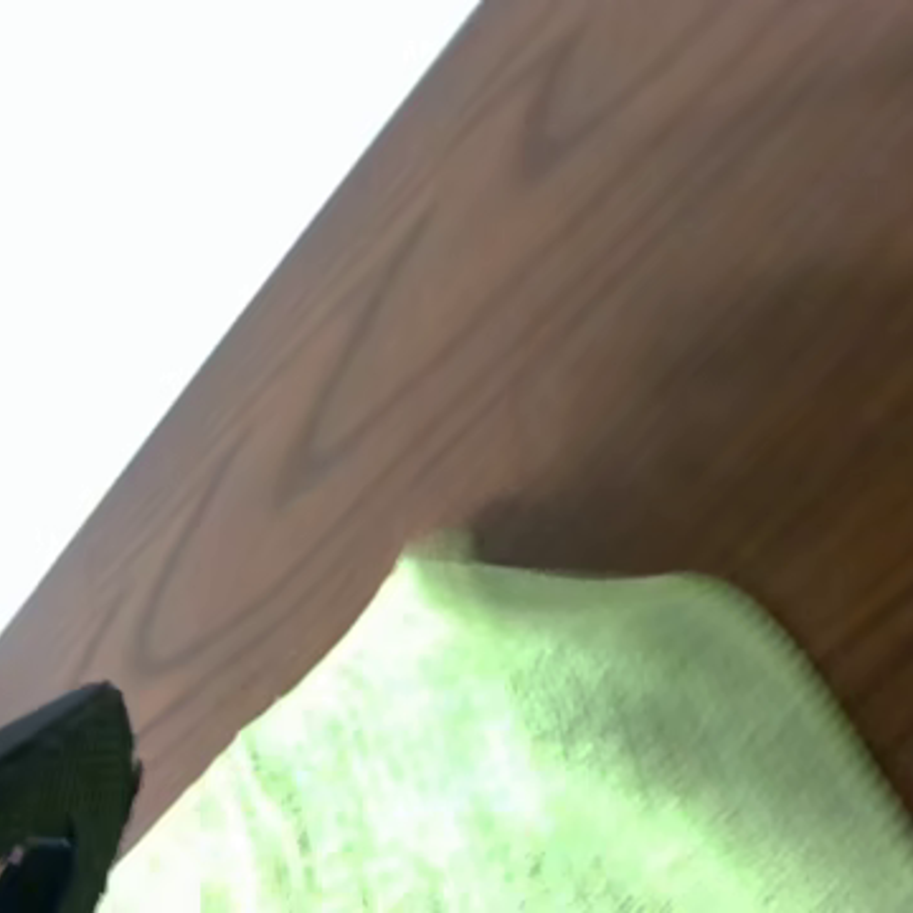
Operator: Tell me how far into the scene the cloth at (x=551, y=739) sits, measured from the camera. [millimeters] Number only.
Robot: 177
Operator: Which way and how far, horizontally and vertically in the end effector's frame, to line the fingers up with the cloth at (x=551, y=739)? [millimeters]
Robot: right: 7 / down: 59
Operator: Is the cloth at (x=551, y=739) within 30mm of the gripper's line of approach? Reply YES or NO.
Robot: NO
